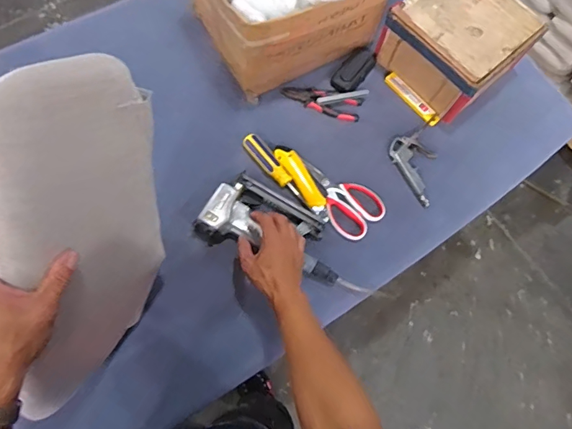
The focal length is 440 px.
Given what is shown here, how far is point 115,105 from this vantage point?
0.468 metres

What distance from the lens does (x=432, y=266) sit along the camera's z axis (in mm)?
1546

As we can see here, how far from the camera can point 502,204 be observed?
1.643 meters

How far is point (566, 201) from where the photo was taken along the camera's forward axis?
68.37 inches

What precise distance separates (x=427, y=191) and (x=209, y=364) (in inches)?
19.50

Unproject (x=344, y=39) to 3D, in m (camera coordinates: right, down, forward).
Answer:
(0.112, -0.333, 0.837)

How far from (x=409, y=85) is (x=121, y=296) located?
0.665 meters

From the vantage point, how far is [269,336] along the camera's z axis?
72.0cm

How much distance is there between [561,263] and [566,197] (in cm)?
32.8

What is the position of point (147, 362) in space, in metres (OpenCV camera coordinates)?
(-0.224, 0.239, 0.708)

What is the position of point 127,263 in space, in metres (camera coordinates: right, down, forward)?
(-0.201, 0.062, 0.557)

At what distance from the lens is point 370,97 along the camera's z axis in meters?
0.865

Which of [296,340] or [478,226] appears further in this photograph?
[478,226]

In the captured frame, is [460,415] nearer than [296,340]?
No

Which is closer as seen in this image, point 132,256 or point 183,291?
point 132,256

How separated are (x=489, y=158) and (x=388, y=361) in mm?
834

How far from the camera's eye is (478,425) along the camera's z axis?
139.6 cm

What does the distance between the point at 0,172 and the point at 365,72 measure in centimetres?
70.3

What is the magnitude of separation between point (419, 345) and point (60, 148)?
133.6 cm

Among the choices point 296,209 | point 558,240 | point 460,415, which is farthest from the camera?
point 558,240

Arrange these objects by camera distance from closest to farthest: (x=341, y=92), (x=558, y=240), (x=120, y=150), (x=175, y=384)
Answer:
(x=120, y=150) < (x=175, y=384) < (x=341, y=92) < (x=558, y=240)

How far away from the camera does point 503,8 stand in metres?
0.802

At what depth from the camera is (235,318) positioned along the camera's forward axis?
73.7cm
